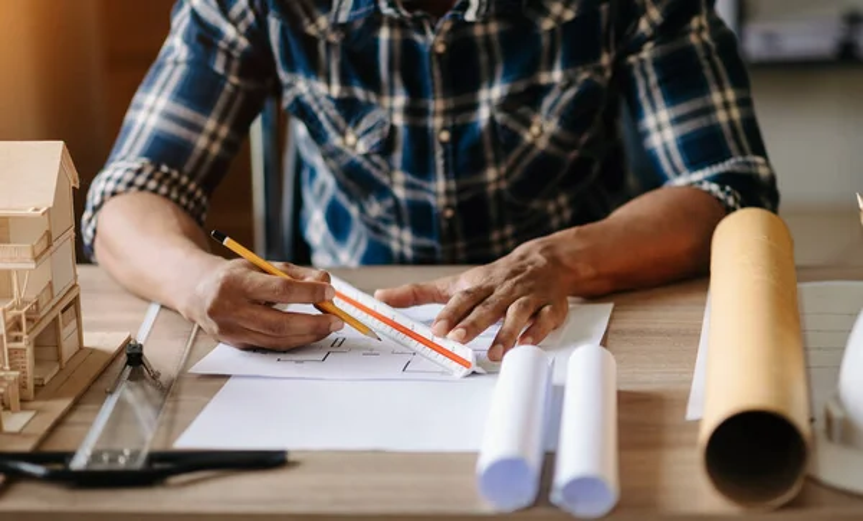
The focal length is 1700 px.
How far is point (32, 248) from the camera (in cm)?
136.6
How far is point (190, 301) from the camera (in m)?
1.607
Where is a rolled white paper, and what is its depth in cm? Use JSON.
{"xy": [515, 431], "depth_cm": 124.0}
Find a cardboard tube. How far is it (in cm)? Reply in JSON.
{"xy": [755, 364], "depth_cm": 127.0}
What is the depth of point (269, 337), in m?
1.522
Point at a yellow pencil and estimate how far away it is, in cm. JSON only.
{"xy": [281, 274], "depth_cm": 153.9}
